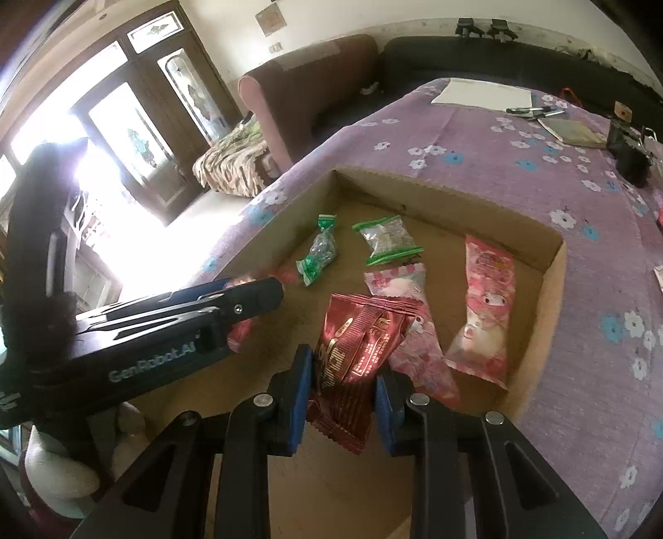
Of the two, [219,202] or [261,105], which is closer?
[261,105]

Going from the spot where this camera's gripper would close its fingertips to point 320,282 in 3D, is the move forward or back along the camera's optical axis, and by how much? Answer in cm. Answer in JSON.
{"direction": "forward", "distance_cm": 5.8}

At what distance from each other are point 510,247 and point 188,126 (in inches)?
124.35

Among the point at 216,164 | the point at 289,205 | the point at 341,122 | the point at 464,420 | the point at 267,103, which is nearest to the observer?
the point at 464,420

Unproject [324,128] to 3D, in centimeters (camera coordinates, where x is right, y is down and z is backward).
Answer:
(-7.0, -78.2, -110.9)

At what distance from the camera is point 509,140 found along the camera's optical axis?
23.2 cm

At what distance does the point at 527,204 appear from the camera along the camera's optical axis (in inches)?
6.76

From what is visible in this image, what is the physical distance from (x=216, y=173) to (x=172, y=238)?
81.4 cm

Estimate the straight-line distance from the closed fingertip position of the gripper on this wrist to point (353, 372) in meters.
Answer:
0.030

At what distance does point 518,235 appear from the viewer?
0.133 m

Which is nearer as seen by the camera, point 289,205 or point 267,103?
point 289,205

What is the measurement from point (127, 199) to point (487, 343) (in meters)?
3.104

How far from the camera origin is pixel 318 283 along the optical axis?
187 millimetres

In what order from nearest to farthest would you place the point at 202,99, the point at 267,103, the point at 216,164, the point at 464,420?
the point at 464,420, the point at 267,103, the point at 216,164, the point at 202,99

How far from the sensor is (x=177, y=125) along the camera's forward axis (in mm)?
1982

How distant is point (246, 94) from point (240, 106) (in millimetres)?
2085

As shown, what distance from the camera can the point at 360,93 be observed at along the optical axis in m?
1.165

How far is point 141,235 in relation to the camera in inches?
88.21

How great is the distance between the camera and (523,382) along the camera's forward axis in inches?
3.51

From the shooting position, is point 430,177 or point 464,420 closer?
point 464,420

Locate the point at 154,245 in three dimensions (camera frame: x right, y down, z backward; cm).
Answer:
(-192.9, -40.9, -216.1)

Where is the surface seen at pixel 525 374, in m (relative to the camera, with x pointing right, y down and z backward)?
(0.090, 0.043, -0.093)

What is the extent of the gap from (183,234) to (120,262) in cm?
106.6

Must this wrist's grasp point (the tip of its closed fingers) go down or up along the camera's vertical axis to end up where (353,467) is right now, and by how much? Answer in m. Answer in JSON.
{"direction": "down", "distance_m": 0.062}

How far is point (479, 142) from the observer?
0.240 m

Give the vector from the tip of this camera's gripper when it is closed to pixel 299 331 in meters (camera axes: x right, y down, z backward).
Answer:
(-0.027, -0.005, -0.040)

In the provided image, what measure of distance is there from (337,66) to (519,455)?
1.565 metres
